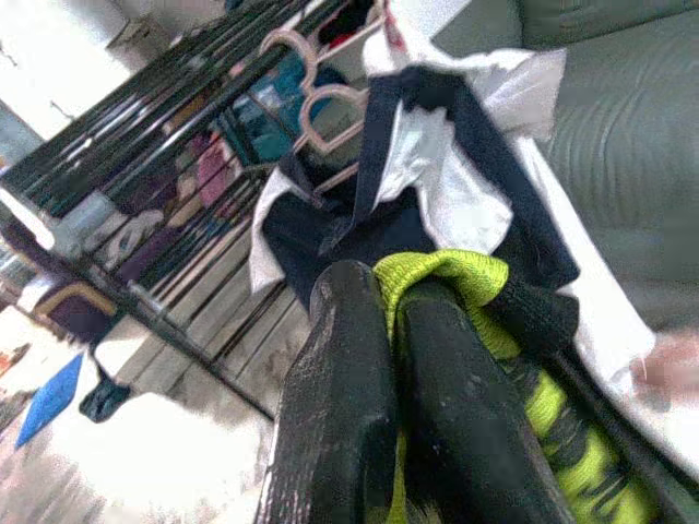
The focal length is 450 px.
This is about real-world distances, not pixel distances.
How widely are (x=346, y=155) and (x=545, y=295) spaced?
18.15 inches

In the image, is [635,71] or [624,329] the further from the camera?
[635,71]

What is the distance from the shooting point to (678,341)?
803 millimetres

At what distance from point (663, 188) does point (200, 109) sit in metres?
0.64

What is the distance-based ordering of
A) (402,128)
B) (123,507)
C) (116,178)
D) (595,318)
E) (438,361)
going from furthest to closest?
(123,507) > (595,318) > (402,128) > (116,178) > (438,361)

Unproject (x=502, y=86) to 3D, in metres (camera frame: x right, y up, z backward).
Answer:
(0.148, 0.170, -0.433)

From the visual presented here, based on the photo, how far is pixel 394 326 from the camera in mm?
77

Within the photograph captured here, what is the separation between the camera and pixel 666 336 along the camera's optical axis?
81.8cm

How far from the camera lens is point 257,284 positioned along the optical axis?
0.69 meters

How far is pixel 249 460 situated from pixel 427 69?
1.07 meters

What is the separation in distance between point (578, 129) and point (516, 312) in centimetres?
75.7

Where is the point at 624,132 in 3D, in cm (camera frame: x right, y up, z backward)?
(41.7, 19.5, -67.4)

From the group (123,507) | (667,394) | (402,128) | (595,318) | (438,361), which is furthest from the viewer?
(123,507)

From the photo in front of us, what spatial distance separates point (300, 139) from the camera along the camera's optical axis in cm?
52.9

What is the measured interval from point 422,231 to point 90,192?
0.34m

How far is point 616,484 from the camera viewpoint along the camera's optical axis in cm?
10.4

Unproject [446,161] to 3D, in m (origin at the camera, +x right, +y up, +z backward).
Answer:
(0.102, 0.107, -0.480)

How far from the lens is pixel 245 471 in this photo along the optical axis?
1.14m

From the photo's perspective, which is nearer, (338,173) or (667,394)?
(338,173)

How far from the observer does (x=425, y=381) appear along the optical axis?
62 millimetres

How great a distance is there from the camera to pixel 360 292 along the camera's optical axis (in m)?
0.08

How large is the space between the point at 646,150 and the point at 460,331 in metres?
0.73

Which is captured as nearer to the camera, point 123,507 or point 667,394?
point 667,394
